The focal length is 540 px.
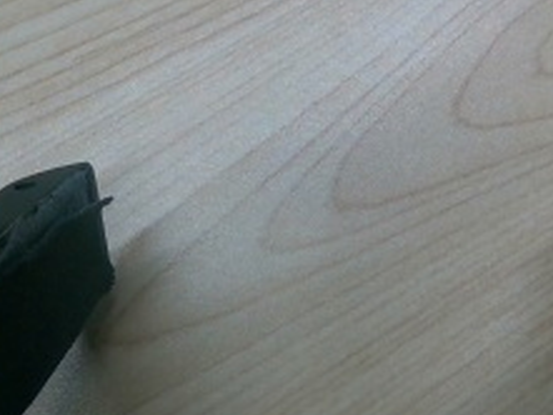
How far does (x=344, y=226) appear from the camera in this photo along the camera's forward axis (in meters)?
0.100

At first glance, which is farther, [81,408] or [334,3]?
[334,3]

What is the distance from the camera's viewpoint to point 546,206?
9.8cm

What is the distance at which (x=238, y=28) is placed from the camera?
0.383 feet

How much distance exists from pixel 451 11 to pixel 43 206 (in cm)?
9.0

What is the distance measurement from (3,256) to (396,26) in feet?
0.284

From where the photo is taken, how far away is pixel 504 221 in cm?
9.8

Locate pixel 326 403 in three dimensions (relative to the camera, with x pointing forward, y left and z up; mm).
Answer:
(90, -9, -33)

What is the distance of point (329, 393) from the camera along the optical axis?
0.297ft

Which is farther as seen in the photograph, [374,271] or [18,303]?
[374,271]

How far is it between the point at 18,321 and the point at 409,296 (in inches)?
2.38

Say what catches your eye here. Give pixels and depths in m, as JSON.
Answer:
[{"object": "pale wood-grain table", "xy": [404, 81], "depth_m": 0.109}]

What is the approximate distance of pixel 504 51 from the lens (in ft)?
0.358

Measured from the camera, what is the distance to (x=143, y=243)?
102 millimetres

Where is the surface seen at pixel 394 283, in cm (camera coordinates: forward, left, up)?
(9.6, -2.1, -1.4)

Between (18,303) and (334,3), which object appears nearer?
(18,303)

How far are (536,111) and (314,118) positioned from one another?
0.148ft

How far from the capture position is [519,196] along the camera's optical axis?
99mm
